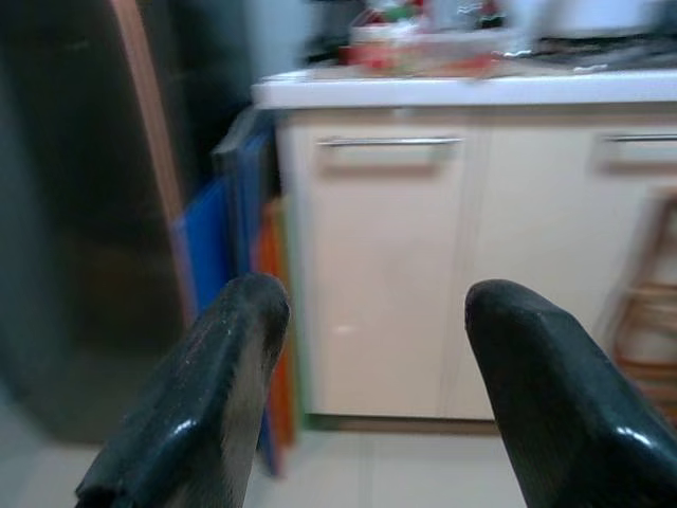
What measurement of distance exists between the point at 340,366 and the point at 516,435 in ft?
2.791

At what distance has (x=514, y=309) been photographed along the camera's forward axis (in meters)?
0.082

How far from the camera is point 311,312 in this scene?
2.787 ft

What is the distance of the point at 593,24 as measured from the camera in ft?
2.903

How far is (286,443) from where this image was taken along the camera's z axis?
0.956 m

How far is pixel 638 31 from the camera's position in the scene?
2.978 feet

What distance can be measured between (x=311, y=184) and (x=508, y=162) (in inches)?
12.86

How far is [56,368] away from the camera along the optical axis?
2.943 ft

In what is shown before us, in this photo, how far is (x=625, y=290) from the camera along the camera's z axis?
0.809 metres

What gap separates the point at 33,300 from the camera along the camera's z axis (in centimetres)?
84.4

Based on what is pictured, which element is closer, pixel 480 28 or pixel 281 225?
pixel 281 225

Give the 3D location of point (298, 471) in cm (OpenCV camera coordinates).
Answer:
(-9.6, 48.4, 95.0)

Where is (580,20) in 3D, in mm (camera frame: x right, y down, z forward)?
(495, -485, 886)

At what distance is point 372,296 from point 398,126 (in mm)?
322

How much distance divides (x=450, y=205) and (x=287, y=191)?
28.1 cm

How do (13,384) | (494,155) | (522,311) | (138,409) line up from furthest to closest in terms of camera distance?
1. (13,384)
2. (494,155)
3. (522,311)
4. (138,409)

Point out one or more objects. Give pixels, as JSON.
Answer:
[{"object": "cream cabinet", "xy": [391, 266]}]

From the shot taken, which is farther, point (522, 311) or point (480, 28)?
point (480, 28)
